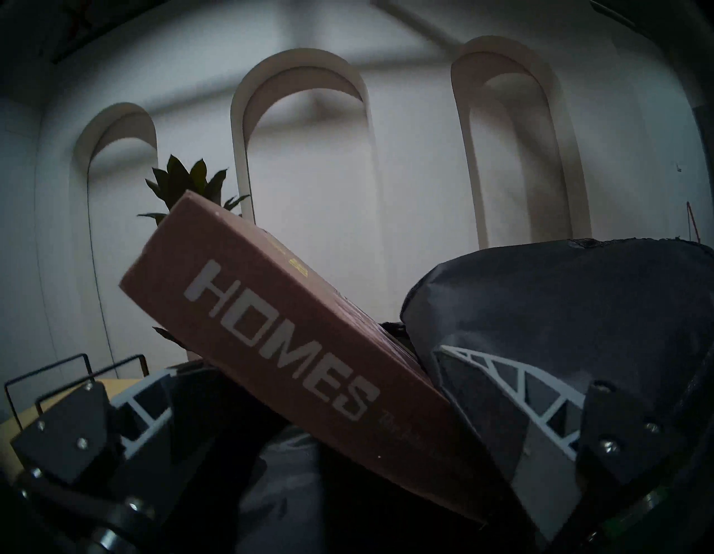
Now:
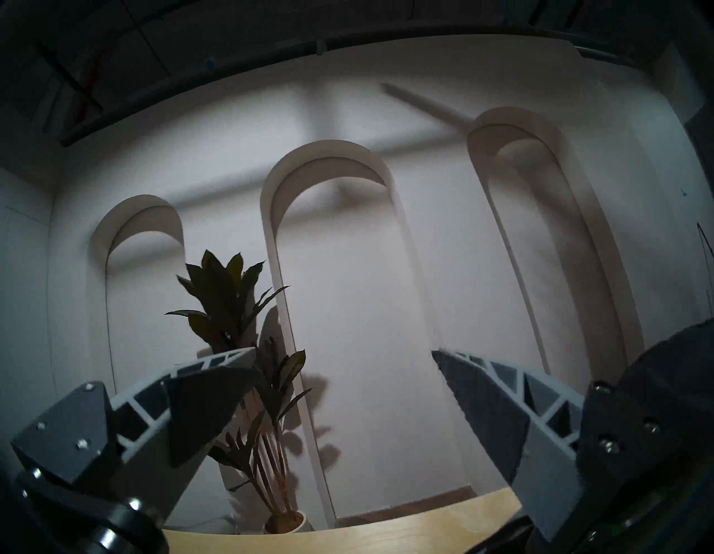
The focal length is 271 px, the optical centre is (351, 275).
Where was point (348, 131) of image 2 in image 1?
[328, 41]
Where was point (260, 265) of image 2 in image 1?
[223, 172]
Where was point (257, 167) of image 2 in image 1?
[231, 73]
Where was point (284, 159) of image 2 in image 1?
[259, 65]
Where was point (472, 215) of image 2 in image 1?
[443, 142]
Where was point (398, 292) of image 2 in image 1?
[361, 213]
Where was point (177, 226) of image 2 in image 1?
[152, 132]
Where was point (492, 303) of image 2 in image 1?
[445, 232]
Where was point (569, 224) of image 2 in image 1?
[544, 168]
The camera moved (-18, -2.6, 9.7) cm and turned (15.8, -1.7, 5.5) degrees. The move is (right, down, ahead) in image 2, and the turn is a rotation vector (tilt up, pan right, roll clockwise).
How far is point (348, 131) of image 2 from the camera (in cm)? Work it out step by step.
In image 1: (328, 41)
Lens distortion: too large to triangulate
Depth ≈ 162.9 cm
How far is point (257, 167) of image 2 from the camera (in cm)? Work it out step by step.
In image 1: (231, 73)
Lens distortion: too large to triangulate
Depth ≈ 159.9 cm
